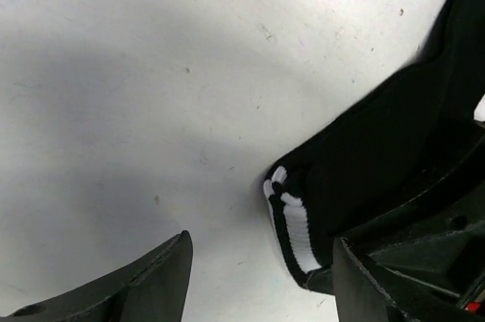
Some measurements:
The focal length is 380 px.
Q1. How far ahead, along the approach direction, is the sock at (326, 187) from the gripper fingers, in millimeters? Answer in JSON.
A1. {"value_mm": 46}

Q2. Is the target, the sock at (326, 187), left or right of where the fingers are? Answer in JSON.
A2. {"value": "right"}

